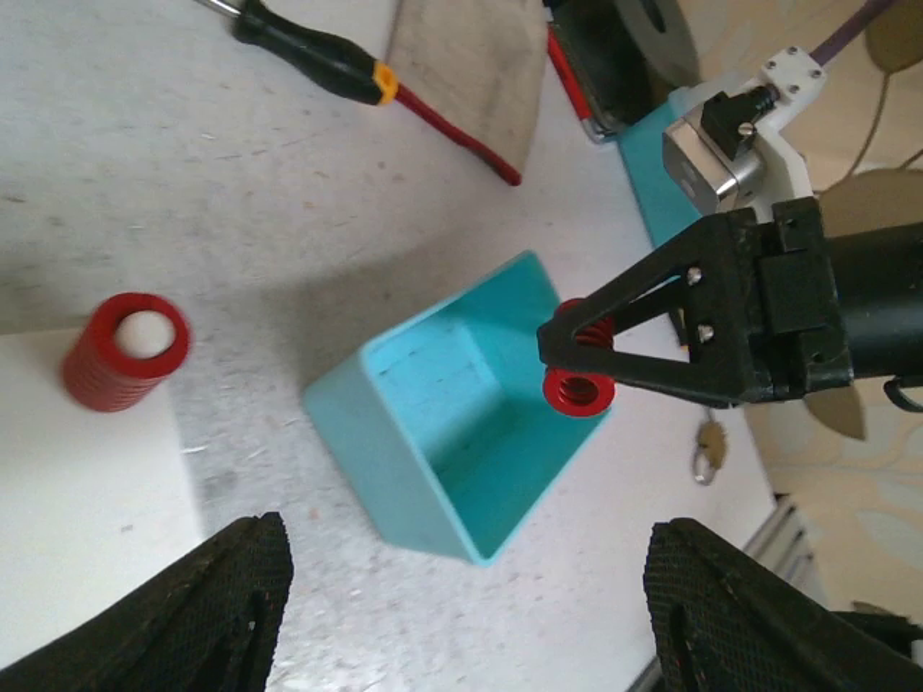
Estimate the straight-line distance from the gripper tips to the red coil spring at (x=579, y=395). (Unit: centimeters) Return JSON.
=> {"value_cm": 14}
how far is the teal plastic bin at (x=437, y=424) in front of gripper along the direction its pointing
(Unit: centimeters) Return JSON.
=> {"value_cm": 21}
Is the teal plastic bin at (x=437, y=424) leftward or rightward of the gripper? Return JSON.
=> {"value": "left"}
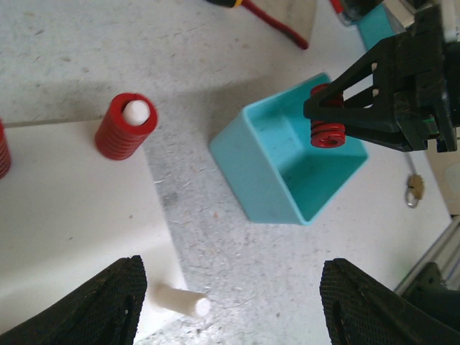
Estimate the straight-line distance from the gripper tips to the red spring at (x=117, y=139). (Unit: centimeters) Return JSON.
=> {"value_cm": 12}
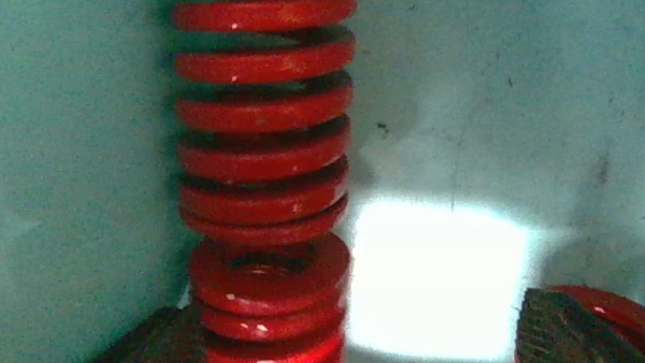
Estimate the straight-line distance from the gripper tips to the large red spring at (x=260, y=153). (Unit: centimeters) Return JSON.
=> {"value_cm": 4}
